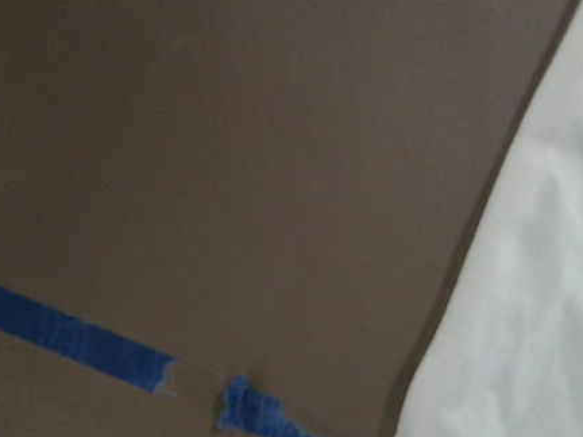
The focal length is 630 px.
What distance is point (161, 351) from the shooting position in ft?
0.50

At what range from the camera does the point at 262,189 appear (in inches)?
5.97

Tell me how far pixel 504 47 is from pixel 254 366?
9.7 cm

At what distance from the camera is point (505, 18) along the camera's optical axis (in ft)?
0.48

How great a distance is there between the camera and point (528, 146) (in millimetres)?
147

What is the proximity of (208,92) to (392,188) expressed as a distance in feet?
0.16

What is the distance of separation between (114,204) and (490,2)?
0.10 metres

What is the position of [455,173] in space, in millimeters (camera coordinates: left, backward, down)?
(-39, -149, -11)

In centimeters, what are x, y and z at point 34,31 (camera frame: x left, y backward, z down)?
(6.2, -15.5, -4.5)

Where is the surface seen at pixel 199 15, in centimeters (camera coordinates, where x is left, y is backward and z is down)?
(2.2, -15.2, -4.9)

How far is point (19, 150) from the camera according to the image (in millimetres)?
155

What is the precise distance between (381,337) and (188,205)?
0.06m

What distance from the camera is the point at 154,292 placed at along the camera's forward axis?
154mm

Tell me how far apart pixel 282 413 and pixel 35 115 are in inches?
3.71

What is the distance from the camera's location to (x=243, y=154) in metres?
0.15

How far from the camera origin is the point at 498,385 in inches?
5.83

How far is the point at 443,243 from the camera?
0.15 metres

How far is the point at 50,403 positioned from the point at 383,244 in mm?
91
